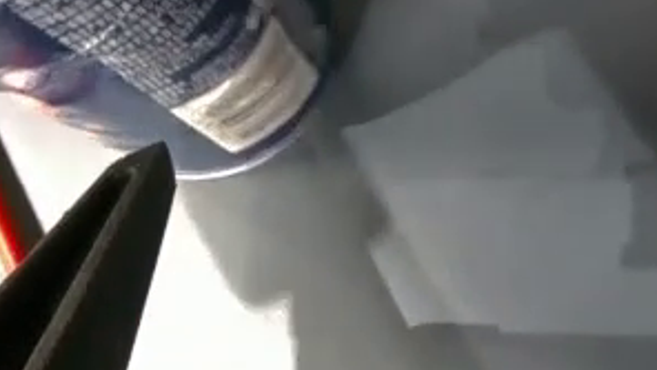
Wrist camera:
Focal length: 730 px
Depth-wise, how much farther is the spot at (x=67, y=98) than the spot at (x=112, y=348)? Report lengths in centimeters.
It's 2.5 cm farther away.

What's the depth to the spot at (x=400, y=111)? Report lengths in centimeters.
About 18.1 cm.

From the spot at (x=511, y=362), how far is the spot at (x=400, y=111)? Report lengths in centimeters.
About 6.6 cm, straight-line.

Distance from the spot at (x=112, y=348) to the spot at (x=336, y=23)? Report lengths in centimeters.
The distance is about 11.4 cm.

Which has more distance from the camera: the spot at (x=336, y=23) or the spot at (x=511, y=362)?
It's the spot at (x=336, y=23).

I want to know how far the spot at (x=67, y=98) is from the spot at (x=389, y=224). Report lengths in centimeters.
Looks like 8.2 cm.

Range to the spot at (x=607, y=153)? Report lengths in centimeters.
Roughly 16.8 cm.

